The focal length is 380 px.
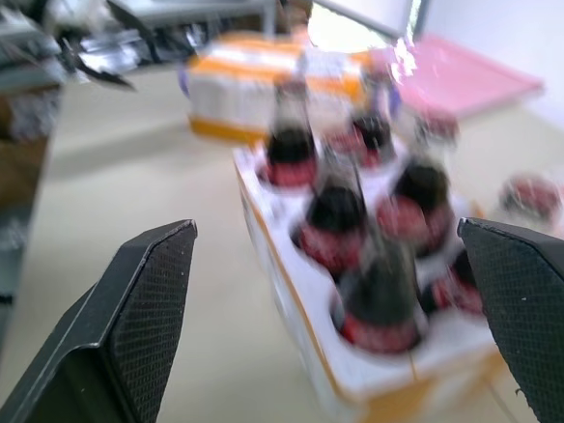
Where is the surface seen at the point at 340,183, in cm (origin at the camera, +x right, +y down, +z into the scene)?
(4.0, -1.9, 26.4)

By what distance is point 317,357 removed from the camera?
24.8cm

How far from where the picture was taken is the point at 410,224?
0.20 m

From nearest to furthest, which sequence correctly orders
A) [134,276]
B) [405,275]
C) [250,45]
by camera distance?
[134,276] < [405,275] < [250,45]

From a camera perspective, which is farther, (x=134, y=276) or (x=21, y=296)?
(x=21, y=296)

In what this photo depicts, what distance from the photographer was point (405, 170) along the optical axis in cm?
29.5

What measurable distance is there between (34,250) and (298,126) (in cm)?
33.4

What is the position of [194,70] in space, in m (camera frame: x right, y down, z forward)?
(-0.123, -0.199, 0.533)

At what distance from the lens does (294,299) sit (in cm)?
26.9

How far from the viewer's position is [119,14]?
1.550ft

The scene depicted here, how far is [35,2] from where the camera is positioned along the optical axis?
0.40 meters

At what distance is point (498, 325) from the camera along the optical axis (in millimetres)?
84

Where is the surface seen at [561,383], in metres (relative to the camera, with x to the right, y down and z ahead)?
(0.048, 0.030, 0.067)

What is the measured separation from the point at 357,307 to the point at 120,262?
0.18 meters

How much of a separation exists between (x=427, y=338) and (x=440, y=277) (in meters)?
0.05

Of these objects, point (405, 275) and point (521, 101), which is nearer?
point (405, 275)

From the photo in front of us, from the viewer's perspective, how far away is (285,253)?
0.29m

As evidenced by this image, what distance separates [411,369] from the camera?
0.23m

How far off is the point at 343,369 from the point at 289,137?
0.19 meters

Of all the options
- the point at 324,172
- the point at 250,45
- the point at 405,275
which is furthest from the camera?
the point at 250,45

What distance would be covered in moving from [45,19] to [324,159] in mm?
376

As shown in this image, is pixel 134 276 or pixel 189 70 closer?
pixel 134 276

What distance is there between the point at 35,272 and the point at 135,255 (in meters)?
0.41
